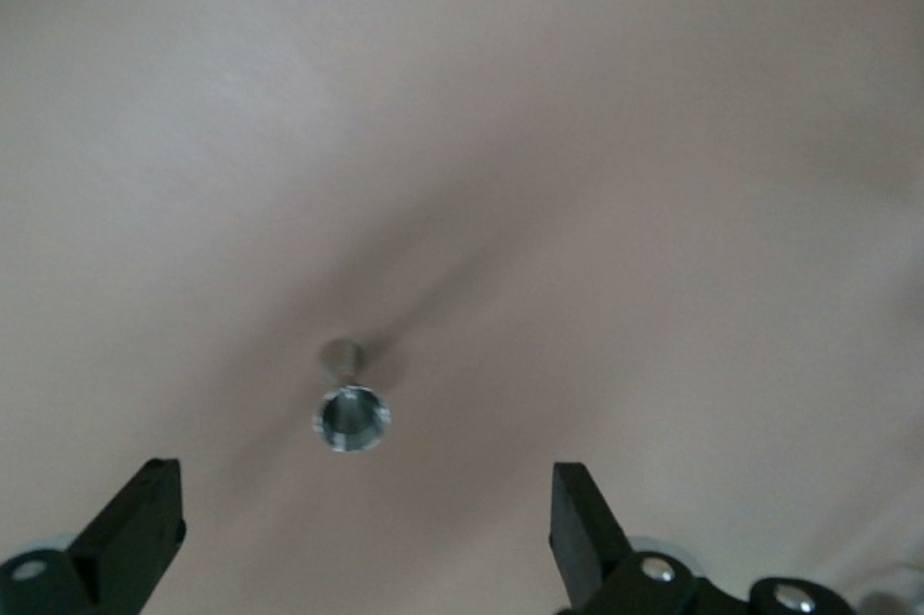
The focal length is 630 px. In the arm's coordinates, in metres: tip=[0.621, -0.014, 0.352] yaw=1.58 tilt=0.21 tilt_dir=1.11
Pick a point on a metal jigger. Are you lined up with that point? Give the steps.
Metal jigger: pixel (362, 406)
Spot straight below the gripper: (314, 234)
Error right in the picture ≈ 0.023 m
Error up in the picture ≈ -0.104 m
Picture right, in the arm's axes = (cos(yaw), sin(yaw)) = (cos(1.58), sin(1.58)) = (-0.009, 1.000)
Picture up, in the arm's axes = (-sin(yaw), cos(yaw)) = (-1.000, -0.009)
Move = error right * picture right + error up * picture up = 0.023 * (-0.009, 1.000) + (-0.104) * (-1.000, -0.009) = (0.104, 0.024) m
New position = tip + move = (0.621, -0.014) + (0.104, 0.024) = (0.725, 0.010) m
Length of the move = sqrt(0.104^2 + 0.024^2) = 0.107 m
Lined up (within 0.02 m)? 0.107 >= 0.02, so no
